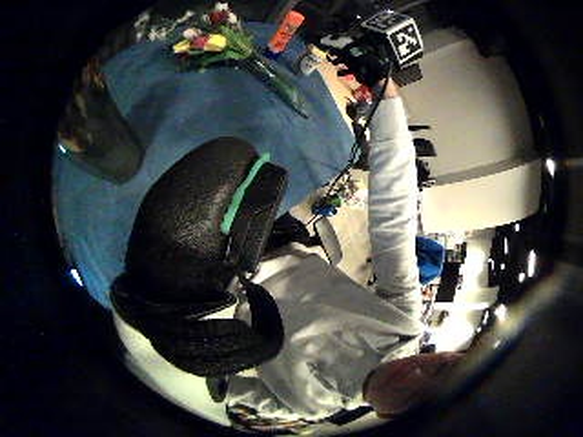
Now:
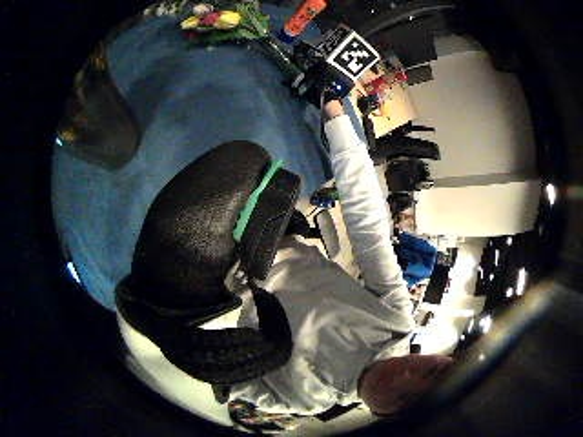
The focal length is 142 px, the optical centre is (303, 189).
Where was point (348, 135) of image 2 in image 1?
moved
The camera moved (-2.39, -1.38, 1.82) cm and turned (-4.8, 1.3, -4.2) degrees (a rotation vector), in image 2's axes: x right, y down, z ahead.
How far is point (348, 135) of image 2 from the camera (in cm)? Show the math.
Same point in image 1: it moved, so can't triangulate
Estimated depth ≈ 30.5 cm
